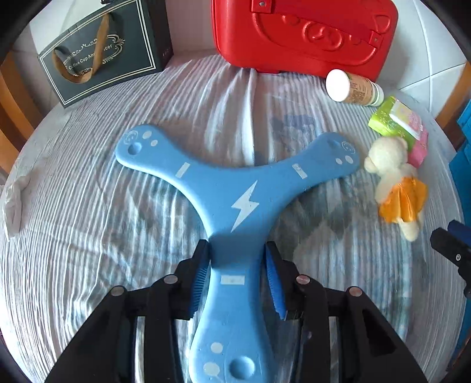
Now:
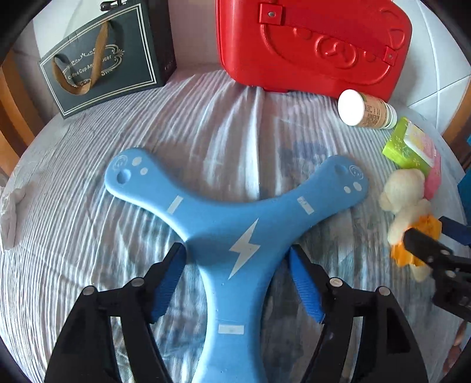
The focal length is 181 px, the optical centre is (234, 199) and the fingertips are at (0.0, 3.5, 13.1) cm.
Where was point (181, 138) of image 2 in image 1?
[183, 114]
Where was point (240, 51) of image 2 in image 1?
[234, 37]
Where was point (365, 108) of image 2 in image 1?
[350, 85]
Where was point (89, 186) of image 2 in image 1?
[98, 160]
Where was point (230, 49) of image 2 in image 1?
[225, 35]
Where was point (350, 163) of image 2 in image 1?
[343, 140]
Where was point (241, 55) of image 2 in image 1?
[236, 40]
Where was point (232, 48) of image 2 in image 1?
[227, 33]
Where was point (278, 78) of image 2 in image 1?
[269, 60]
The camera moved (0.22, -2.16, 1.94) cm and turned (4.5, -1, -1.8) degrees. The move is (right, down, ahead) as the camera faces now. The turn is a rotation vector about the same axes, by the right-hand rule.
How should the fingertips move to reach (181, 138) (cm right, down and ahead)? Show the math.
Match in image 1: (183, 114)
Lens distortion: too large to triangulate
Estimated depth ≈ 17.1 cm
Right of the camera ≈ -5.4 cm
Down from the camera ≈ -6.1 cm
From the fingertips = (right, down, depth) - fingertips = (-5.4, -6.1, 17.1) - (0.0, 3.5, 13.1) = (-5.4, -9.6, 4.0) cm
Between the fingers? no
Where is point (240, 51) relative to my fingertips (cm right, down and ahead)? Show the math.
Match in image 1: (234, 37)
Lens distortion: too large to triangulate
Estimated depth ≈ 16.0 cm
Right of the camera ≈ 0.7 cm
Down from the camera ≈ -17.2 cm
From the fingertips = (right, down, depth) - fingertips = (0.7, -17.2, 16.0) - (0.0, 3.5, 13.1) = (0.7, -20.7, 2.9) cm
Between the fingers? no
